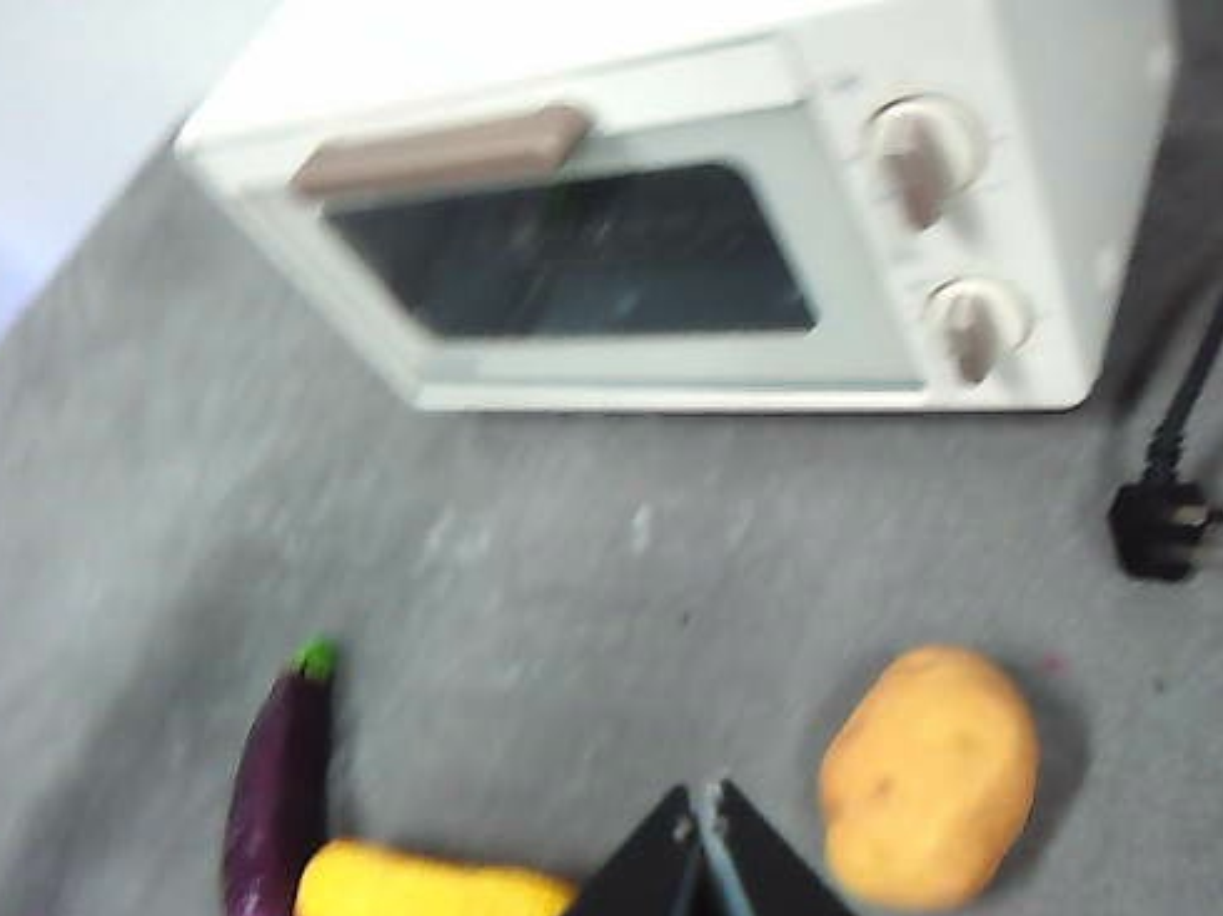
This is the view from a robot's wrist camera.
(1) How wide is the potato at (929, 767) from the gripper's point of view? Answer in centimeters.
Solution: Approx. 7 centimeters.
